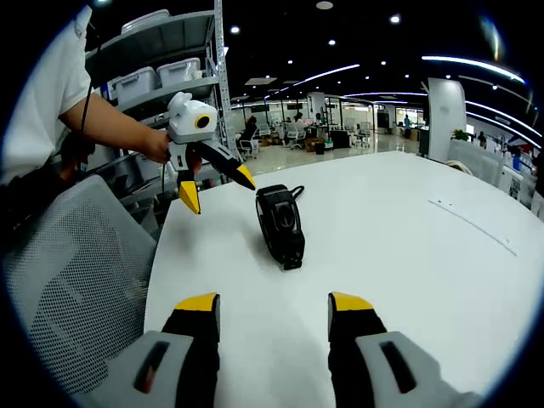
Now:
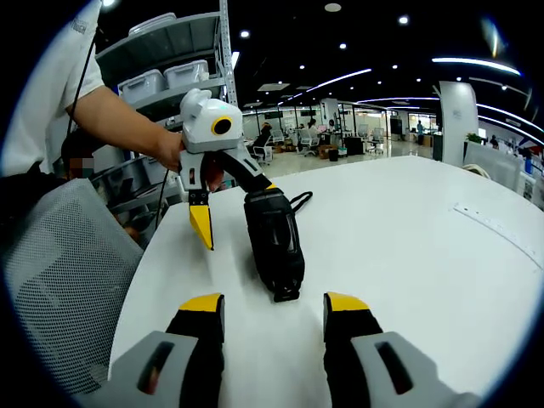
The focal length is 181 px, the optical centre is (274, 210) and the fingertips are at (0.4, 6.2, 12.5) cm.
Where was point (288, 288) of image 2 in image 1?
[294, 258]
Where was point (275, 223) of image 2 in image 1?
[282, 211]
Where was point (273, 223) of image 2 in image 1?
[280, 211]
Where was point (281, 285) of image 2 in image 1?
[289, 257]
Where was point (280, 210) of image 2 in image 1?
[287, 201]
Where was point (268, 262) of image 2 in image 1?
[278, 240]
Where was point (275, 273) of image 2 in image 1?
[283, 248]
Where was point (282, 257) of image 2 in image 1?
[288, 236]
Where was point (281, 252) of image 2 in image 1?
[288, 233]
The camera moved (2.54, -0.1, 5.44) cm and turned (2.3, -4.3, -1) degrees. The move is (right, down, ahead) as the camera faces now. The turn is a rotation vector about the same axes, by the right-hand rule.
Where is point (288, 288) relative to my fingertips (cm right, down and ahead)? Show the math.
Match in image 1: (294, 258)
Lens distortion: small
Corrected for the turn = (294, 258) rotated by (-2.3, 4.3, 1) degrees = (307, 267)
Parallax in y = 267 - 288 = -21 px
Pixels from centre = 267 - 210 = 57 px
Depth = (focal length * move down - pixels from centre * move ahead) / parallax = (181 * (-0.1) - 57 * 5.44) / (-21) = (-18.1 - 310.08) / (-21) = -328.18 / (-21) = 15.6 cm
Right of the camera ≈ 1.3 cm
Down from the camera ≈ 7.2 cm
Offset = (right, down, depth) - fingertips = (1.3, 7.2, 15.6) - (0.4, 6.2, 12.5) = (0.9, 1.0, 3.1) cm
Between the fingers? no
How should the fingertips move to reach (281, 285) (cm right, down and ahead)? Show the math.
Match in image 1: (289, 257)
Lens distortion: small
Corrected for the turn = (289, 257) rotated by (-2.3, 4.3, 1) degrees = (302, 266)
Parallax in x = 302 - 281 = 21 px
Pixels from centre = 302 - 274 = 28 px
Depth = (focal length * move right - pixels from centre * move ahead) / parallax = (181 * 2.54 - 28 * 5.44) / 21 = (459.74 - 152.32) / 21 = 307.42 / 21 = 14.6 cm
Right of the camera ≈ 0.6 cm
Down from the camera ≈ 6.5 cm
Offset = (right, down, depth) - fingertips = (0.6, 6.5, 14.6) - (0.4, 6.2, 12.5) = (0.2, 0.3, 2.1) cm
Between the fingers? no
